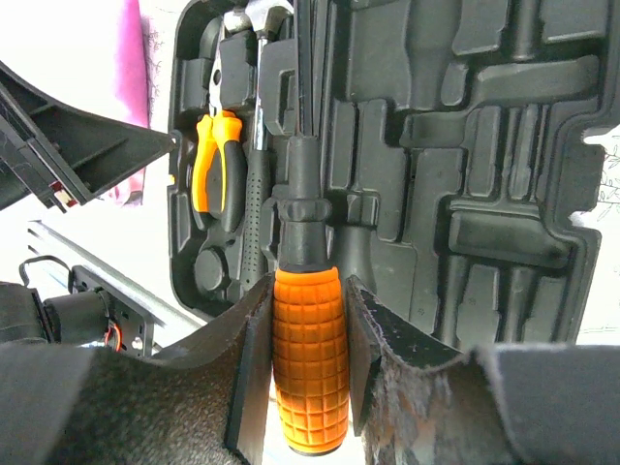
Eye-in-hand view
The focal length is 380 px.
Which of the point at [48, 253] and the point at [573, 356] is at the front, depth-wise? Return JSON.
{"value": "point at [573, 356]"}
Which of the point at [214, 43] and the point at [88, 144] is at the front, depth-wise? Return JSON.
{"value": "point at [88, 144]"}
Which of the point at [238, 268] and the point at [417, 154] is at the front, depth-wise? Return JSON.
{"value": "point at [417, 154]"}
Estimate how far the point at [48, 253] lies from the point at [214, 43] in the physical scene. (Unit: cm) Return JSON.
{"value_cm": 48}
Does the point at [575, 84] fall at a range of less than 32 centimeters from the camera? Return JSON.
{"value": true}
Straight-line distance, the point at [238, 268] to the point at [573, 356]? (Unit: cm) Return JSON.
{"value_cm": 28}
